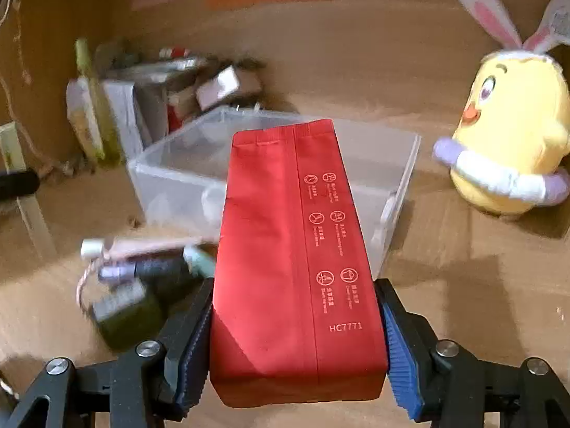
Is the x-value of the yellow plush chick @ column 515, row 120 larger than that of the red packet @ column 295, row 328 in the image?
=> yes
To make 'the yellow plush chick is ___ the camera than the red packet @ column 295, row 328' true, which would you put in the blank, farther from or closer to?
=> farther from
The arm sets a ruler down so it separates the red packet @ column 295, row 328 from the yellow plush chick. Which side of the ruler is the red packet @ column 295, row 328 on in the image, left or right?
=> left
